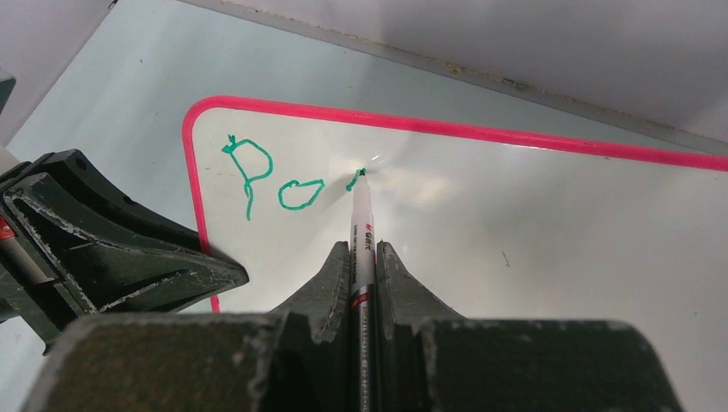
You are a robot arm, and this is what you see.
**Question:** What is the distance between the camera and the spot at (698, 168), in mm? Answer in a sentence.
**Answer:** In camera coordinates, the spot at (698, 168) has a depth of 165 mm.

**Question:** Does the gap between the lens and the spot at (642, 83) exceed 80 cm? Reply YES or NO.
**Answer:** NO

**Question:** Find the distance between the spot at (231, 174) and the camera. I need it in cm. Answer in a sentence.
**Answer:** The estimated depth of the spot at (231, 174) from the camera is 20.9 cm.

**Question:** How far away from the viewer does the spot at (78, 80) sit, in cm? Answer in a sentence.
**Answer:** Along the camera's viewing axis, the spot at (78, 80) is 50.4 cm out.

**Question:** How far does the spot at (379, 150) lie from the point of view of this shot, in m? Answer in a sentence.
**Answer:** Measured from the camera, the spot at (379, 150) is 0.190 m away.

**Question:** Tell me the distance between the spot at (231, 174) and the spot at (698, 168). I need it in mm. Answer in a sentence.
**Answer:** As the crow flies, the spot at (231, 174) to the spot at (698, 168) is 231 mm.

